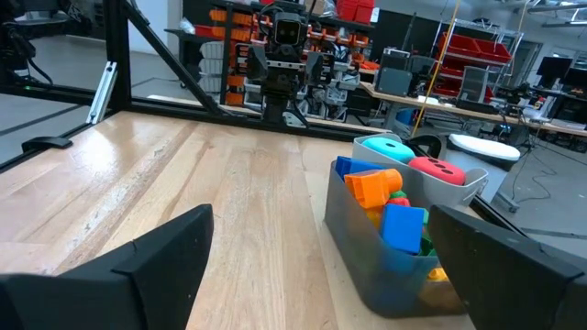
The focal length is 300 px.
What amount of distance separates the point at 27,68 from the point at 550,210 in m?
3.649

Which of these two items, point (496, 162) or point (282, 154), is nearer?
point (282, 154)

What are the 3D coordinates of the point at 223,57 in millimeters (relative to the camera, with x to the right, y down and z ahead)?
(-634, -961, 2617)

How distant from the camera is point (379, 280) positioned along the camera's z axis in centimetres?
26.9

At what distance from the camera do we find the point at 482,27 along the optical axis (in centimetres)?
471.7

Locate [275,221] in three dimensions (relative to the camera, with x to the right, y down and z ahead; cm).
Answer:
(-2.6, 7.3, 39.4)

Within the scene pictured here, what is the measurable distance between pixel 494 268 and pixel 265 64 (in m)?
0.507

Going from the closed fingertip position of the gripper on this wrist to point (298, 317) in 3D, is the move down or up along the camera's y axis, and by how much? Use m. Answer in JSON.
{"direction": "down", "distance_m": 0.117}

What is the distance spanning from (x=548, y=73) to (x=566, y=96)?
0.483 m

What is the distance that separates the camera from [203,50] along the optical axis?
263.3 centimetres

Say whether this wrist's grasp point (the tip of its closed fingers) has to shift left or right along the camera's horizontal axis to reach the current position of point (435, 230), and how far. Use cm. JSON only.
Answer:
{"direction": "right", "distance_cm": 3.8}

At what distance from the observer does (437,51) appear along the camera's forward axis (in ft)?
15.887

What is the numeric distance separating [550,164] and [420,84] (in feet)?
10.164

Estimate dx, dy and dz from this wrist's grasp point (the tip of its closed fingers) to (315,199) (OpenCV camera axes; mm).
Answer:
(22, 34, 357)

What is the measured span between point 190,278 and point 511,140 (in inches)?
119.11

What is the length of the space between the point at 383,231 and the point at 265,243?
14.6 cm

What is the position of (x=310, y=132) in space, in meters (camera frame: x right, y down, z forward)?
(0.039, -0.084, 0.748)

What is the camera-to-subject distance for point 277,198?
17.69 inches

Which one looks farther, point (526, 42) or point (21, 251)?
point (526, 42)

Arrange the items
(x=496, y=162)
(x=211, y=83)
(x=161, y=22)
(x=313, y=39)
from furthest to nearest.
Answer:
(x=161, y=22) > (x=211, y=83) > (x=313, y=39) > (x=496, y=162)

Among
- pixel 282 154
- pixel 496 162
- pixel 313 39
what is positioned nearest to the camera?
pixel 282 154

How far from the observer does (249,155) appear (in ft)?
1.892

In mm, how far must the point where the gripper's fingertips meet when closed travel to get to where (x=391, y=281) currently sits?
189

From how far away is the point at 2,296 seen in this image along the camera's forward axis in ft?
0.120

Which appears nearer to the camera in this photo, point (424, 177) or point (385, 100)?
point (424, 177)

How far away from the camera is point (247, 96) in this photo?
2.344 metres

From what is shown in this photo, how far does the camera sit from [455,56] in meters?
4.591
